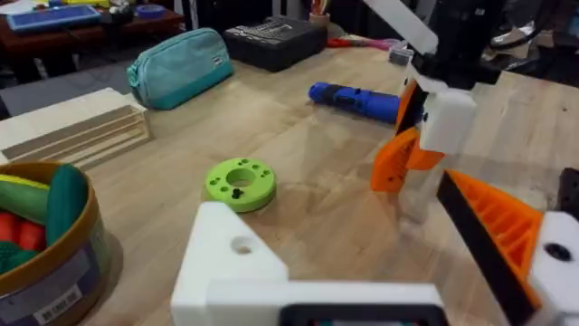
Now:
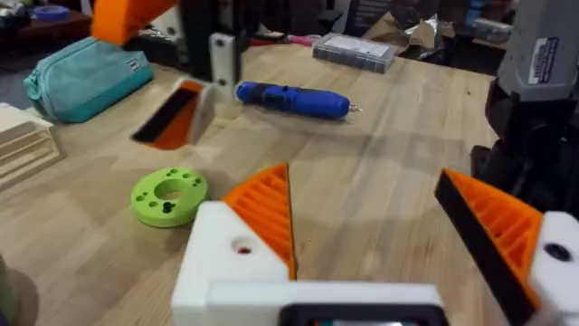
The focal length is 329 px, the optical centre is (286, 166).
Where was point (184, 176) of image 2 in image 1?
[253, 166]
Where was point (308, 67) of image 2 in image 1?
[383, 71]
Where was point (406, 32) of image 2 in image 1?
[495, 39]
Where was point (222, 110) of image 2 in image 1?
[292, 109]
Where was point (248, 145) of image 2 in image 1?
[315, 143]
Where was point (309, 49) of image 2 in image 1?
[386, 53]
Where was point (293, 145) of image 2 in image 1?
[360, 148]
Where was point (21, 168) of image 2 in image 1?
[118, 145]
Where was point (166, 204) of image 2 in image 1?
[235, 190]
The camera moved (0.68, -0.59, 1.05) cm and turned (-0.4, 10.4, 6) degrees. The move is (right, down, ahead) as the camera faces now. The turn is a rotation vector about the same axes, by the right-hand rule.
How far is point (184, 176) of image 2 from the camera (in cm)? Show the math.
In image 1: (253, 166)
Lens distortion: small
Corrected for the turn = (253, 166) rotated by (0.4, -10.4, -6) degrees = (191, 170)
Disparity in x = 191 - 184 = 7 px, too small to triangulate
Depth ≈ 41.5 cm
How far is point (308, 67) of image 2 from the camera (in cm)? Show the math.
In image 1: (383, 71)
Lens distortion: small
Corrected for the turn = (383, 71) rotated by (0.4, -10.4, -6) degrees = (311, 65)
Disparity in x = 311 - 308 = 3 px, too small to triangulate
Depth ≈ 78.6 cm
